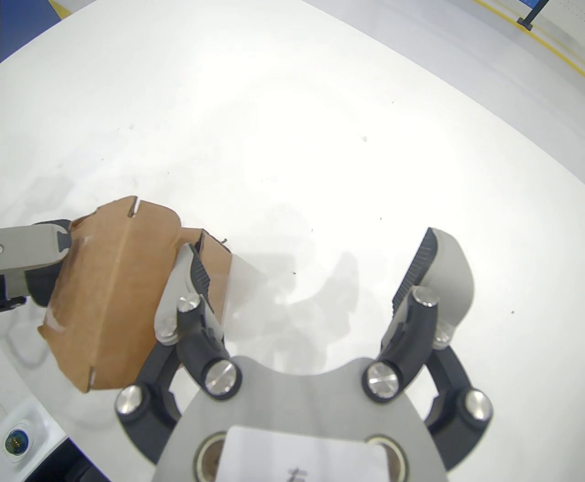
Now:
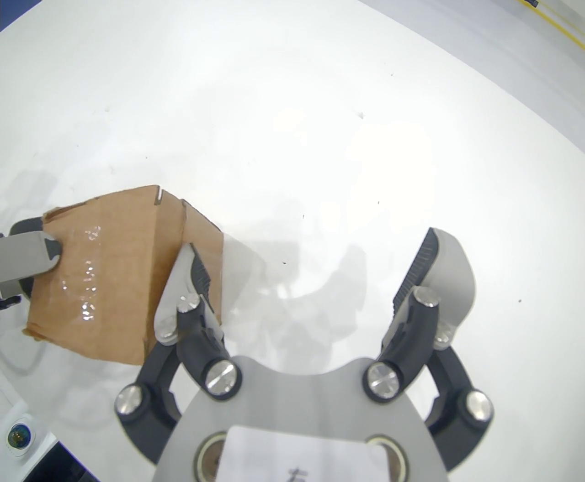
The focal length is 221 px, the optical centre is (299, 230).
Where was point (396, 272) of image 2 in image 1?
[392, 282]
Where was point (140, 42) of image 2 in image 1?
[157, 66]
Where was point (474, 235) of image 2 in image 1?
[467, 248]
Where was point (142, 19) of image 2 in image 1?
[160, 46]
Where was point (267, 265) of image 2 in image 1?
[270, 273]
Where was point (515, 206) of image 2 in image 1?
[506, 221]
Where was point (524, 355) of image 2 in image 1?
[519, 365]
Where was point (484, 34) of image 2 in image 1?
[481, 57]
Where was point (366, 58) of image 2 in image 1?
[365, 84]
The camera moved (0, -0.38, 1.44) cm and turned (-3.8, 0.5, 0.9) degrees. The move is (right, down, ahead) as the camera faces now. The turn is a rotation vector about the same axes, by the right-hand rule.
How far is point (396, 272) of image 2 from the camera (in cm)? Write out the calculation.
In image 1: (392, 282)
Lens distortion: small
With the camera's turn undone = (392, 282) rotated by (3.8, -0.5, -0.9) degrees = (389, 265)
Shift in x = 389 - 396 = -7 px, too small to triangulate
Depth ≈ 20.4 cm
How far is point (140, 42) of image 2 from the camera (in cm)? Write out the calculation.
In image 1: (157, 66)
Lens distortion: too large to triangulate
Depth ≈ 25.3 cm
